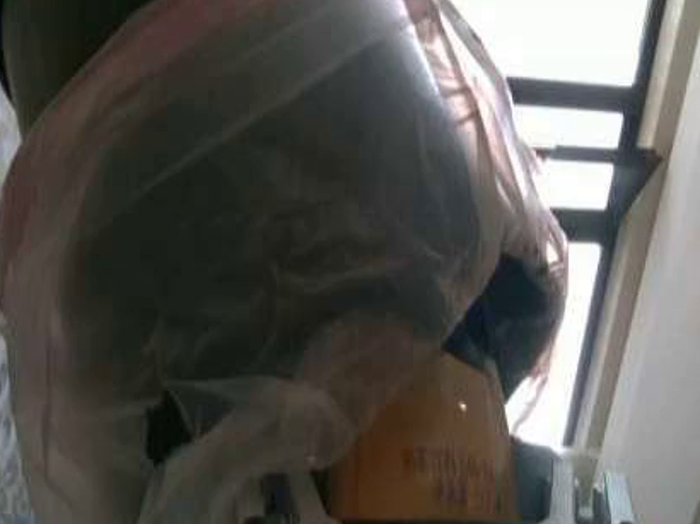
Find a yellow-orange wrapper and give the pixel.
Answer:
(431, 448)

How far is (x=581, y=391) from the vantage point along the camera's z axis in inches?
146.64

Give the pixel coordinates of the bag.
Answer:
[265,200]

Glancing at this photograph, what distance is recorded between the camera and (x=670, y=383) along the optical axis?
2741mm

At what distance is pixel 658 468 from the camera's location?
281.6cm

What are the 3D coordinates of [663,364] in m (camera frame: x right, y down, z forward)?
(1.672, 0.411, 2.820)

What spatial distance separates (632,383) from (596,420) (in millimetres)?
496

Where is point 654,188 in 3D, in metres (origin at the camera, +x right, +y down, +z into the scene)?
(1.702, -0.309, 2.968)

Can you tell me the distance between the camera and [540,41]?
2.940 metres

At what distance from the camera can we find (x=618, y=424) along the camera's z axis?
129.30 inches

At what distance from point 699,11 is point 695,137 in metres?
0.491

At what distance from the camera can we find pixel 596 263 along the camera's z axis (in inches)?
134.26

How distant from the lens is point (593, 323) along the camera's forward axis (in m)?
3.551

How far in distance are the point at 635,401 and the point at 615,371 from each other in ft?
1.033

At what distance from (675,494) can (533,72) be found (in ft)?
5.972

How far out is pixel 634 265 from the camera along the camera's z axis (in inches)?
124.53
